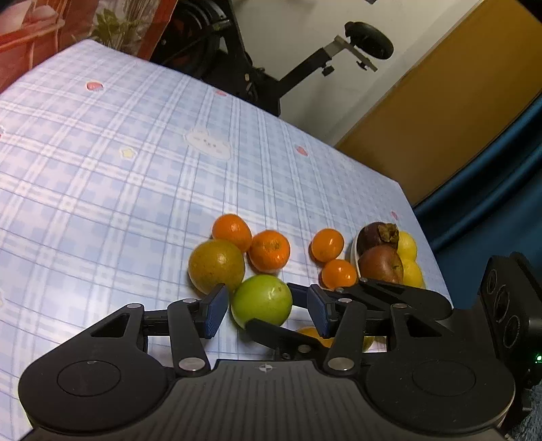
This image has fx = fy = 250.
### Estimate how far the surface at <157, 119> lies from the surface at <264, 183> in the physical scene. Report lengths in cm. No need to be exact.
16 cm.

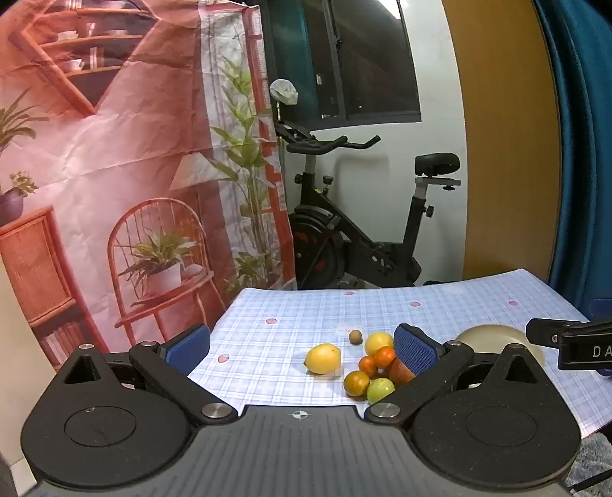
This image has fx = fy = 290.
### Estimate how far the surface at <327, 219> lies from the surface at <73, 243> in the physical scene. Report lengths in cm. No need to be exact.
114 cm.

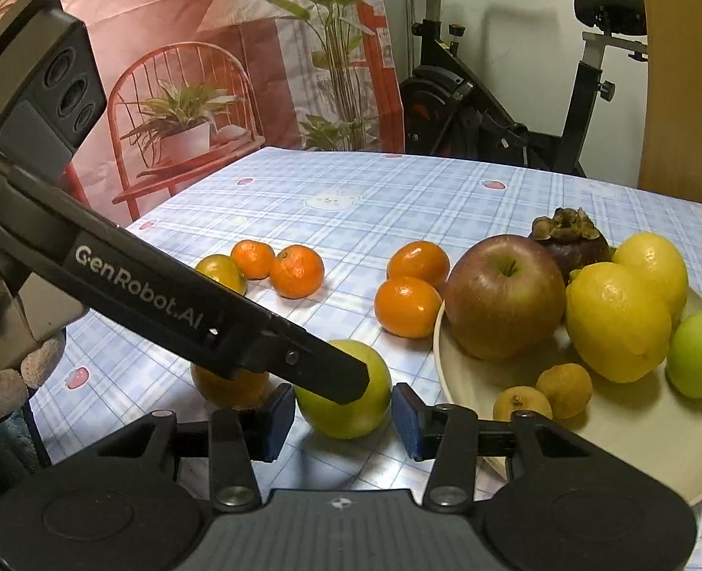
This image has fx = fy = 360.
### Estimate how far the surface at <104, 124> lies from the surface at <442, 92> in the physical scene. Report lengths in cm. No need to be exact.
103 cm.

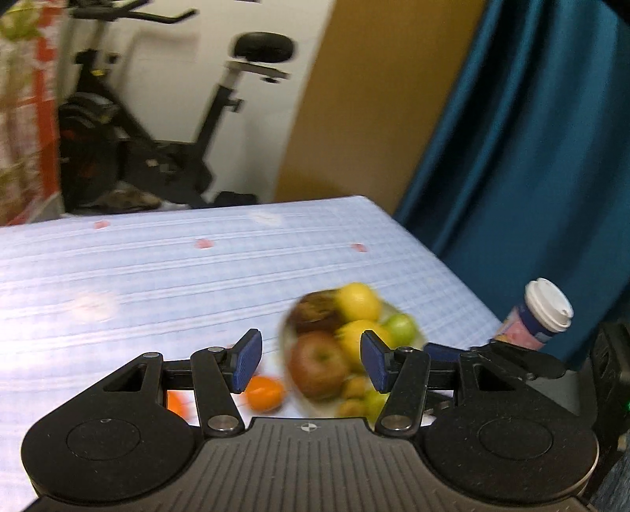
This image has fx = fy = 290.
### Estimate how far the surface at <497, 294> lies from the surface at <509, 465> in the physical scene. Report lengths in cm. No need to be exact.
57 cm.

